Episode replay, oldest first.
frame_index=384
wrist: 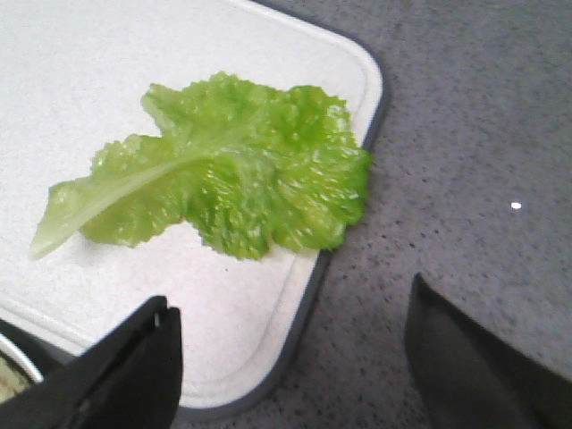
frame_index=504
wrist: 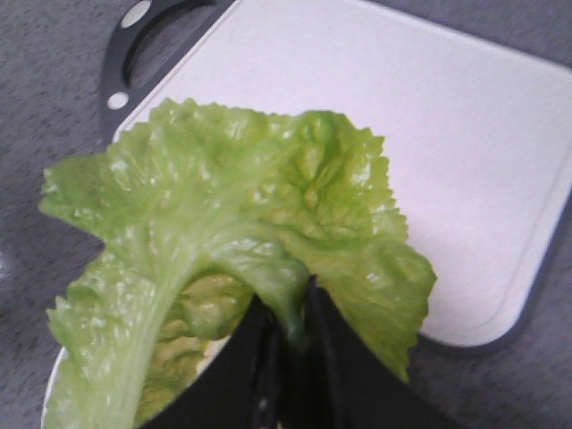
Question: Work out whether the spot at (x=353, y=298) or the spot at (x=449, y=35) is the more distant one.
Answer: The spot at (x=449, y=35) is the farther one.

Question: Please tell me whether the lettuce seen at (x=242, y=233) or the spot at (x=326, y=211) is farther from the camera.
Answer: The spot at (x=326, y=211).

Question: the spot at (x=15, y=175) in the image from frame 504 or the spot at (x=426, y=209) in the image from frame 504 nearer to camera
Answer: The spot at (x=426, y=209) in the image from frame 504 is in front.

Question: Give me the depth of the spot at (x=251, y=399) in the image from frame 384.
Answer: Estimated at 202 mm.

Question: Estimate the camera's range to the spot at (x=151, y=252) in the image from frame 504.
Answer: Its depth is about 132 mm.

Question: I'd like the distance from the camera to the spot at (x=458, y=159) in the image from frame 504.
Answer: Around 308 mm.

